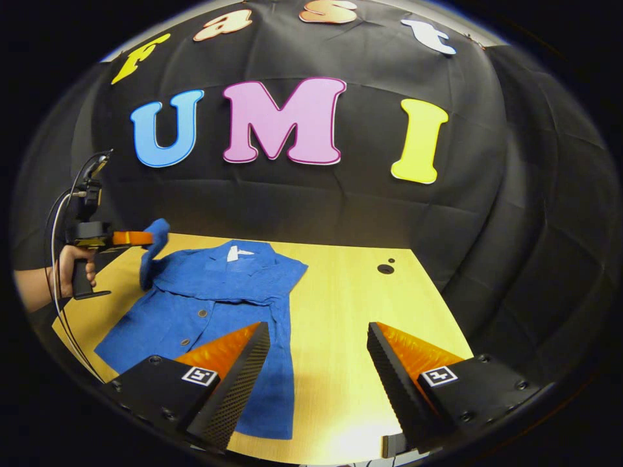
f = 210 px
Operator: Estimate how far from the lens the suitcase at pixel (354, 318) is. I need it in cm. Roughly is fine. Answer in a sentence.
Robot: I can't spot any suitcase.
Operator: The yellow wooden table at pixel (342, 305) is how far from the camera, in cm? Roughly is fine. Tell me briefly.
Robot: Approximately 45 cm.
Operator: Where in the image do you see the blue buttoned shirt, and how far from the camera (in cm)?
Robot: (206, 305), 39 cm
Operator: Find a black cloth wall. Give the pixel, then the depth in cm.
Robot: (309, 201), 65 cm
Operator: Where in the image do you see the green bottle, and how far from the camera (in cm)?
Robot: I can't see the green bottle here.
